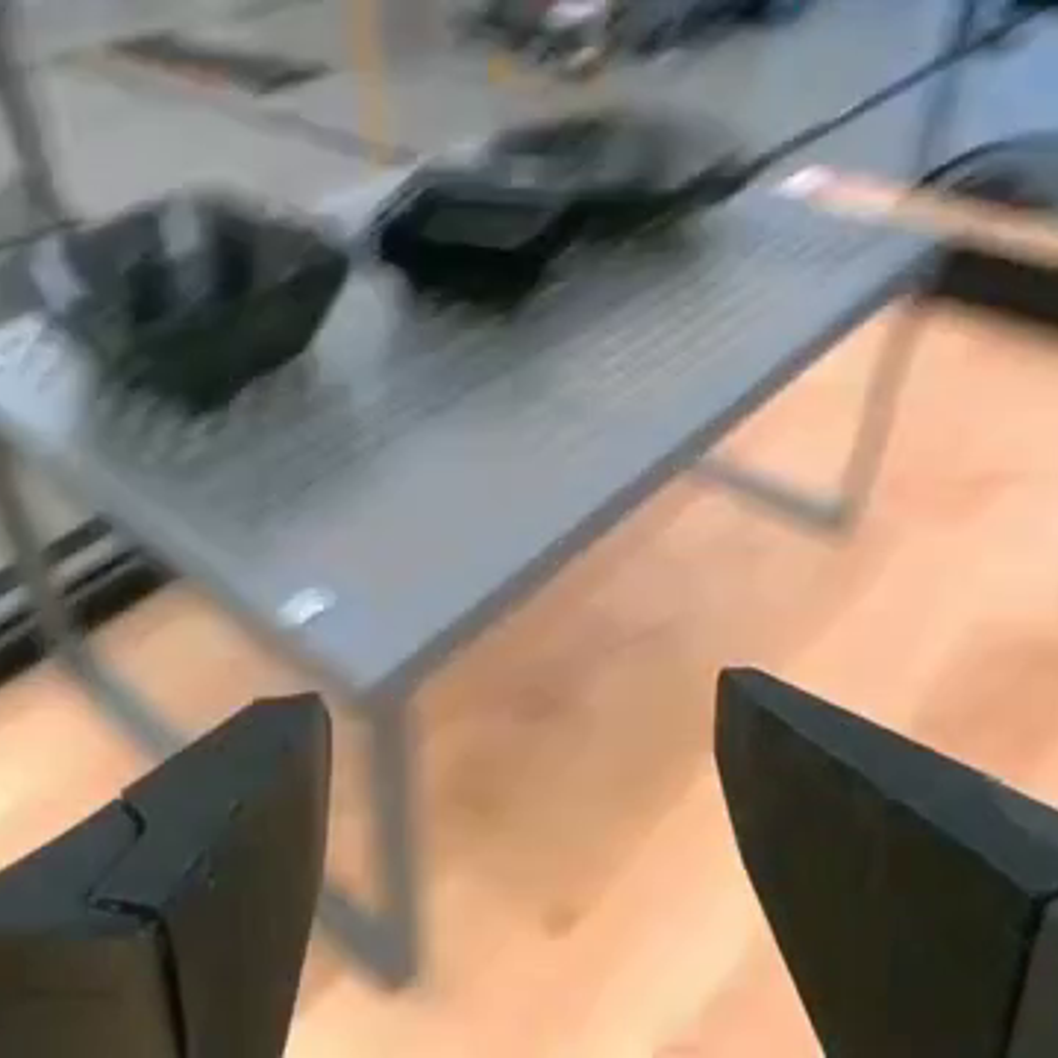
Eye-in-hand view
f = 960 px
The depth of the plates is two hundred ninety-four millimetres.
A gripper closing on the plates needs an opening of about seventy-seven millimetres.
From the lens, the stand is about two hundred eighty-eight millimetres away.
